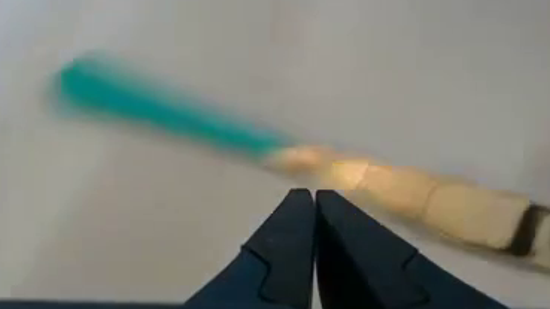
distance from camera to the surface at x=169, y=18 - 20.1 centimeters
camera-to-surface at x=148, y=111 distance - 19.0 centimeters
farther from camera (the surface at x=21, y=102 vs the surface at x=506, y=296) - the surface at x=21, y=102
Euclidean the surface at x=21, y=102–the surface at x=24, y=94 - 0.3 centimeters
